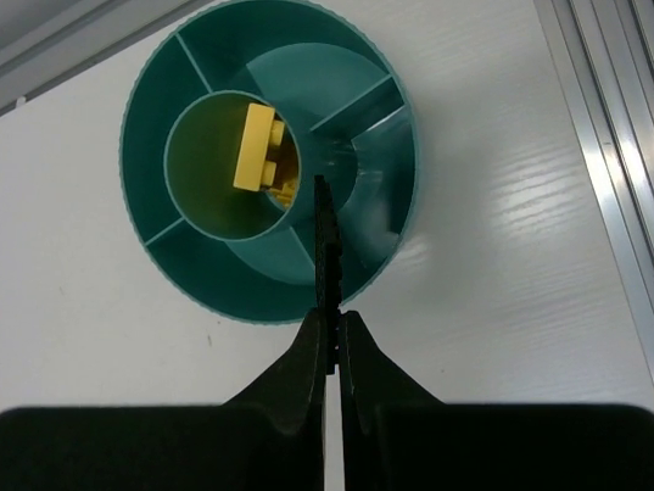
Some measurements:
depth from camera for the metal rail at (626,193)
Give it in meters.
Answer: 0.272 meters
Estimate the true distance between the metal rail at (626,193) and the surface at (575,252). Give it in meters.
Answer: 0.047 meters
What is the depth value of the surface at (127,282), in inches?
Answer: 14.4 inches
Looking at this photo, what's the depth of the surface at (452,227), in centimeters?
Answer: 28.9 centimeters
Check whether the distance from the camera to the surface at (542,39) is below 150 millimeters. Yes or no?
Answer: no
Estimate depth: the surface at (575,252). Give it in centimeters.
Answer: 27.0 centimeters
